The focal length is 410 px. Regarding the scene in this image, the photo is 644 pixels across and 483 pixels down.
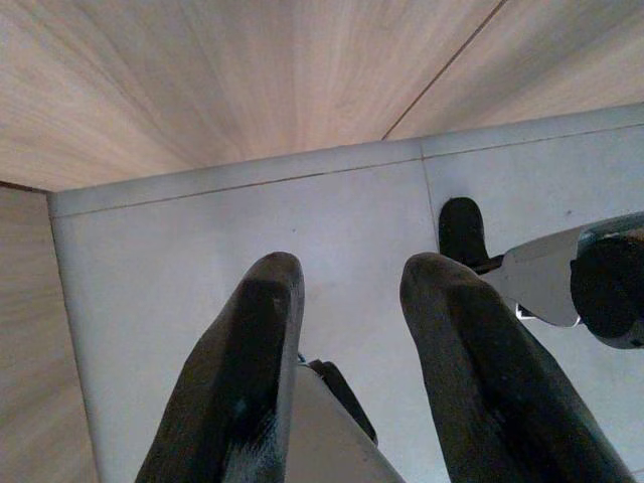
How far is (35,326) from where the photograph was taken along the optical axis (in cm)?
51.1

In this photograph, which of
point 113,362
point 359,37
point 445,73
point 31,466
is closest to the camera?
point 359,37

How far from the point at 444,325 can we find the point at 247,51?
242 mm

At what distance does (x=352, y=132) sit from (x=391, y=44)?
24.2cm

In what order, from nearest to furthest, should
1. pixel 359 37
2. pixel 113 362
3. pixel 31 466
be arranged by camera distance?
pixel 359 37, pixel 31 466, pixel 113 362

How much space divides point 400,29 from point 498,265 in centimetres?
31.2

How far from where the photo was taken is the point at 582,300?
33.2cm

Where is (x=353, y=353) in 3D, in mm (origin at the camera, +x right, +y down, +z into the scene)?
(46, 179, 640)

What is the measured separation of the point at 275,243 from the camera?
0.622 meters

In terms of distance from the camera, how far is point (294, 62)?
290 mm

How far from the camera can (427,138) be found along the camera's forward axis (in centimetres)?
64.4

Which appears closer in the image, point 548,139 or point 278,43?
point 278,43

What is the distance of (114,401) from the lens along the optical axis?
608mm

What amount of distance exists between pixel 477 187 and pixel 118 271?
0.568m

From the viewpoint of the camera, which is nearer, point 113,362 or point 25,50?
point 25,50

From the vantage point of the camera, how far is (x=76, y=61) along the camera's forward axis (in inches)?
9.33

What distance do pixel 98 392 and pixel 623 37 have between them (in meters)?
0.761

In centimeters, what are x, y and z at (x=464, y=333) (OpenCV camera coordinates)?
(2.3, 1.5, 6.6)

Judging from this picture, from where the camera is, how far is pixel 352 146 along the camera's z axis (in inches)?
24.80

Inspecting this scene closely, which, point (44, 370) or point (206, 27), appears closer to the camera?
point (206, 27)

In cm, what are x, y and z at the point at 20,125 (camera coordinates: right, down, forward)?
(-23.4, -8.8, 31.3)

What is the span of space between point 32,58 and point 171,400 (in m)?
0.249

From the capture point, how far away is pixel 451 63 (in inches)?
13.37
